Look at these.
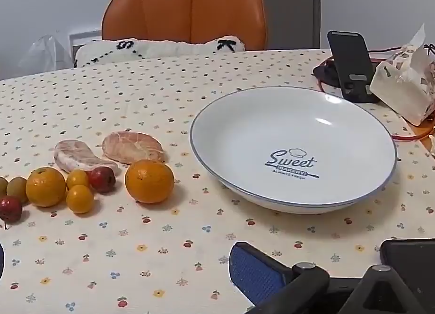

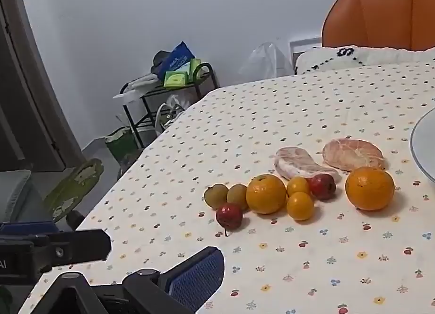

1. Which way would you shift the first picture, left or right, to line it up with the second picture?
right
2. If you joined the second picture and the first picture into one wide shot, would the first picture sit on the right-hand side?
yes
